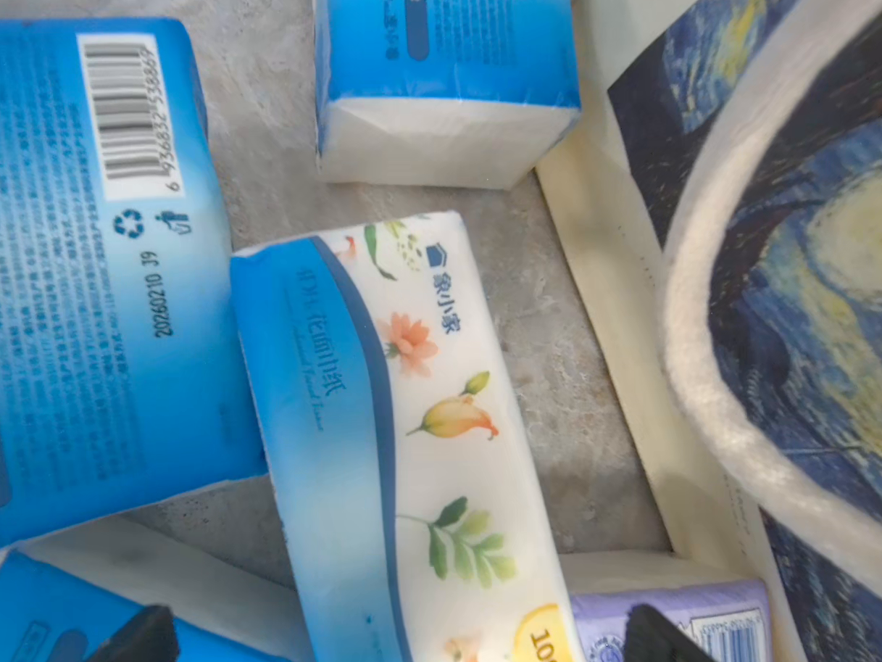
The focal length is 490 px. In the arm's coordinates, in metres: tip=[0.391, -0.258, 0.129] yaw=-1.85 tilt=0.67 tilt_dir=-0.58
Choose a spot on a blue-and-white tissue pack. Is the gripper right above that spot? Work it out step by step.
Blue-and-white tissue pack: pixel (41, 242)
Going straight down, the gripper lands at: (381, 590)
Error right in the image ~ -0.086 m
Error up in the image ~ 0.081 m
Image right, in the arm's axes = (cos(yaw), sin(yaw)) = (cos(-1.85), sin(-1.85)) = (-0.276, -0.961)
Image up, in the arm's axes = (-sin(yaw), cos(yaw)) = (0.961, -0.276)
Move = error right * image right + error up * image up = -0.086 * (-0.276, -0.961) + 0.081 * (0.961, -0.276) = (0.102, 0.060) m
Target = tip + move = (0.391, -0.258) + (0.102, 0.060) = (0.493, -0.198) m
Distance to move = sqrt(0.102**2 + 0.060**2) = 0.118 m
Lined up (within 0.02 m)? 0.118 >= 0.02, so no
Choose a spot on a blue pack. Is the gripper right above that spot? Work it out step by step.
Blue pack: pixel (46, 617)
Going straight down, the gripper lands at: (381, 590)
Error right in the image ~ -0.080 m
Error up in the image ~ -0.006 m
Image right, in the arm's axes = (cos(yaw), sin(yaw)) = (cos(-1.85), sin(-1.85)) = (-0.276, -0.961)
Image up, in the arm's axes = (-sin(yaw), cos(yaw)) = (0.961, -0.276)
Move = error right * image right + error up * image up = -0.080 * (-0.276, -0.961) + (-0.006) * (0.961, -0.276) = (0.016, 0.079) m
Target = tip + move = (0.391, -0.258) + (0.016, 0.079) = (0.407, -0.179) m
Distance to move = sqrt(0.016**2 + 0.079**2) = 0.081 m
Lined up (within 0.02 m)? 0.081 >= 0.02, so no
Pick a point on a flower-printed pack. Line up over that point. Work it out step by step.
Flower-printed pack: pixel (408, 493)
Going straight down, the gripper lands at: (381, 590)
Error right in the image ~ 0.006 m
Error up in the image ~ 0.022 m
Image right, in the arm's axes = (cos(yaw), sin(yaw)) = (cos(-1.85), sin(-1.85)) = (-0.276, -0.961)
Image up, in the arm's axes = (-sin(yaw), cos(yaw)) = (0.961, -0.276)
Move = error right * image right + error up * image up = 0.006 * (-0.276, -0.961) + 0.022 * (0.961, -0.276) = (0.019, -0.012) m
Target = tip + move = (0.391, -0.258) + (0.019, -0.012) = (0.410, -0.270) m
Distance to move = sqrt(0.019**2 + (-0.012)**2) = 0.022 m
Lined up already (within 0.02 m)? 0.022 >= 0.02, so no
